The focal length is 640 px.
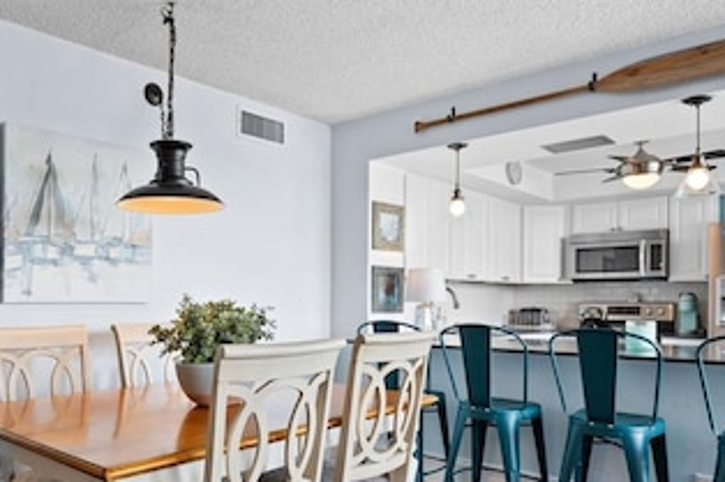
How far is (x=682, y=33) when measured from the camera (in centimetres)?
368

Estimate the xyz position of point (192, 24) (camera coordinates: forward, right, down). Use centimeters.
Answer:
(309, -83, -103)

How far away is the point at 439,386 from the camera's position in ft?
13.7

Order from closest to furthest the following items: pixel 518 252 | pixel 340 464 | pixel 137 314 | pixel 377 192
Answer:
pixel 340 464, pixel 137 314, pixel 377 192, pixel 518 252

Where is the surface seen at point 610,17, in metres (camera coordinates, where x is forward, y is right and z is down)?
(3.42, 1.08, -1.00)

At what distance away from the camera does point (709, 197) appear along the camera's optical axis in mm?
6264

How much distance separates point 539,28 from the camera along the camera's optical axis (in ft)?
11.4

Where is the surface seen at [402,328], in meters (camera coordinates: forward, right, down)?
(4.59, 0.25, 0.62)

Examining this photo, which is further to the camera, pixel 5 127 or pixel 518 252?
pixel 518 252

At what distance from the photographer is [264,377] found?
1.66m

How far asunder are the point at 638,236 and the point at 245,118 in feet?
12.9

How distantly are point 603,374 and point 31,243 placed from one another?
273 cm

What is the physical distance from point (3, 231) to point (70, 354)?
0.66m

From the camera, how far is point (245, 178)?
4.18 meters

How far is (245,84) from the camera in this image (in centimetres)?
395

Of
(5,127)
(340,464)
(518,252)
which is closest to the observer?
(340,464)

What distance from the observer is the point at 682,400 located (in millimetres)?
3504

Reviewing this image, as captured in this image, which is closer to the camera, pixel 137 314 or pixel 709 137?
pixel 137 314

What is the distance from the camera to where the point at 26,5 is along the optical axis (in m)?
2.74

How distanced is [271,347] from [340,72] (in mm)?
2540

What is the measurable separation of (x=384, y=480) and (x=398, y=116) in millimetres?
2870

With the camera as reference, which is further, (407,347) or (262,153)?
(262,153)

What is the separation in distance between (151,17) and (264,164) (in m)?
1.49
